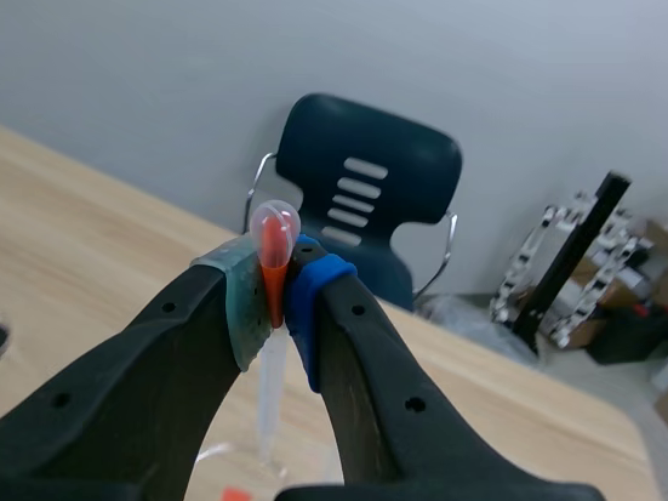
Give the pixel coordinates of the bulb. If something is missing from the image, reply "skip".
(273,248)
